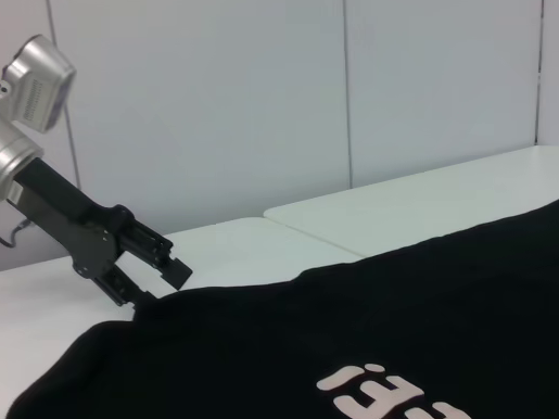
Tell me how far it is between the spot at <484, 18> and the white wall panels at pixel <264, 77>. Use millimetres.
roughly 392 mm
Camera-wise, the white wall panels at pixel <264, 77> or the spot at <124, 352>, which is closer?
the spot at <124, 352>
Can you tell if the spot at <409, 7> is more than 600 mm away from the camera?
yes
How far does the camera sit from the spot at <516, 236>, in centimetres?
roughly 71.1 cm
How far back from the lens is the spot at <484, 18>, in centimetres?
roughly 102.7 cm
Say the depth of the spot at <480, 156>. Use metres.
roughly 1.093 m
